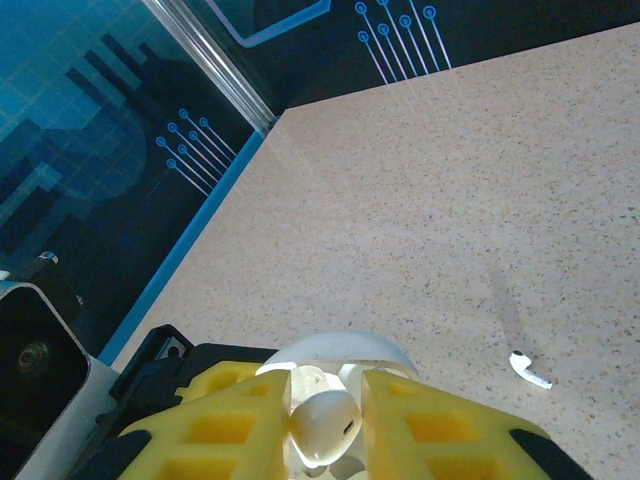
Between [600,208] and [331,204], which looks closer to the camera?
[600,208]

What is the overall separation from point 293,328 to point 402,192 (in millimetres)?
203

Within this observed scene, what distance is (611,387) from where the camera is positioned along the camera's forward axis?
247mm

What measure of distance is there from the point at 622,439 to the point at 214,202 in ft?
2.277

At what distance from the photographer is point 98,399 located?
14.2 centimetres

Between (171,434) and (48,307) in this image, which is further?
(48,307)

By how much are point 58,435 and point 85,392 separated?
1.6 centimetres

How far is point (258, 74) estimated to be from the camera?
776mm

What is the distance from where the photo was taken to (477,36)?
1.682 ft

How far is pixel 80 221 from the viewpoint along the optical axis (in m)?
0.640

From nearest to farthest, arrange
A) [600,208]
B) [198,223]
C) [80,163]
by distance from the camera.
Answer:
1. [600,208]
2. [80,163]
3. [198,223]

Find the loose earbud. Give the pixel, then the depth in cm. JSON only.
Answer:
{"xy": [520, 365], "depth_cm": 27.6}

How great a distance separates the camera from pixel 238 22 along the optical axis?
68.7cm

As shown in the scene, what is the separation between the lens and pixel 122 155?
0.679 m

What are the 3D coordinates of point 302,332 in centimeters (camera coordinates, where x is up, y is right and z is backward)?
(-9.6, -2.1, -42.4)

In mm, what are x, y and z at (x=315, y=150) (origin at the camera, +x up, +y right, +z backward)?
(154, -10, -645)

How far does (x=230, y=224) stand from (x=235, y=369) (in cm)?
54.4

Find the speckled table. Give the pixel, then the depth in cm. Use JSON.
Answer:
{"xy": [450, 180], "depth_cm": 43.3}

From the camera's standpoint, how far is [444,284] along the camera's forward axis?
0.360 meters
